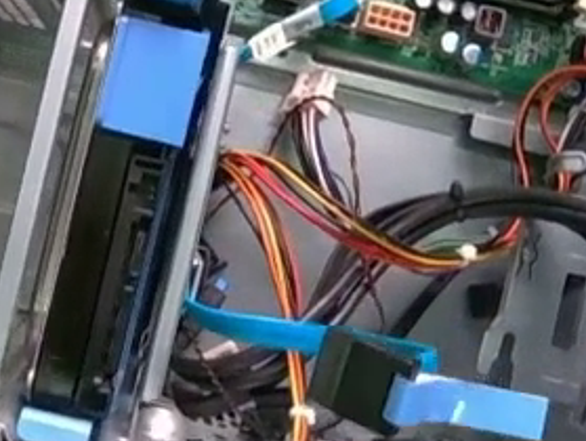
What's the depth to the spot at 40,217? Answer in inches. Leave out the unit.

7.5

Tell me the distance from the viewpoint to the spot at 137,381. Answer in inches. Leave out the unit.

7.9

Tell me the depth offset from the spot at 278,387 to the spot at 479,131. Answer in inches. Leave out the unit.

2.6

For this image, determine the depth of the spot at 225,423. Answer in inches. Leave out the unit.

11.6

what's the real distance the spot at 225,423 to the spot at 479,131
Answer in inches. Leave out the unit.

6.2

